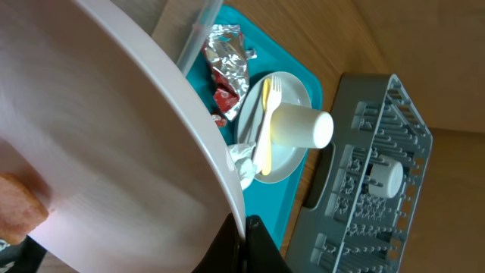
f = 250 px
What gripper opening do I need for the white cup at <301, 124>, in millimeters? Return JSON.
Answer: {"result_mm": 63}
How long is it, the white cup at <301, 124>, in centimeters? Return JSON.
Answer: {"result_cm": 9.8}
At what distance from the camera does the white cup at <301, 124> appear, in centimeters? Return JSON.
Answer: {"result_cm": 37.2}
